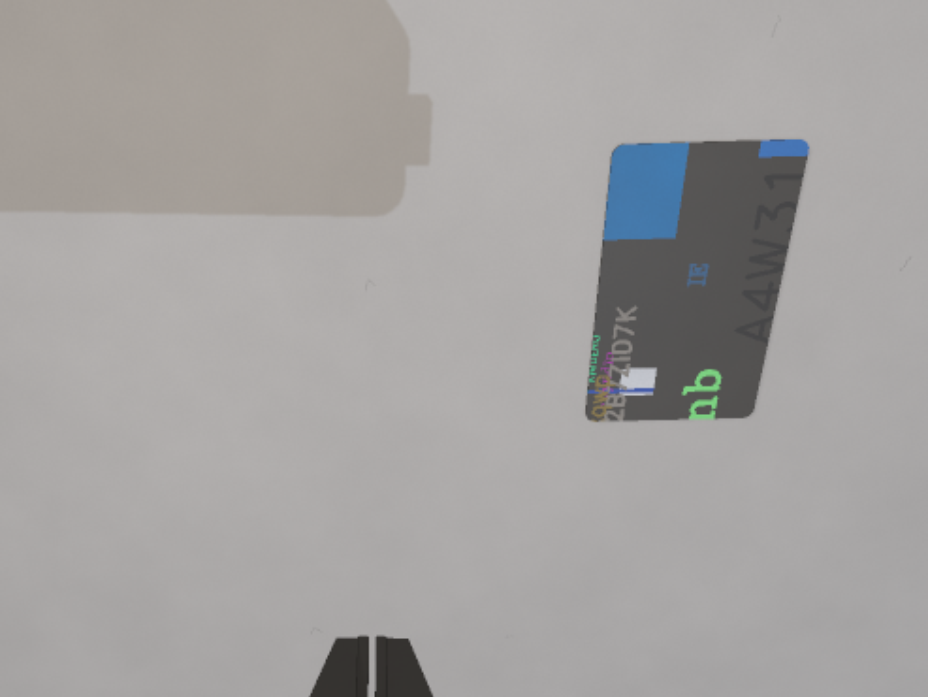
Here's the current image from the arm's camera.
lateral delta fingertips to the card 9.3 centimeters right.
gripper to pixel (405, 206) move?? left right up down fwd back 0.9 centimeters right, 4.0 centimeters up, 13.7 centimeters forward.
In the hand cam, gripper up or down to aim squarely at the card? Up.
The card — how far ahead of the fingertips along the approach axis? 13.6 centimeters.
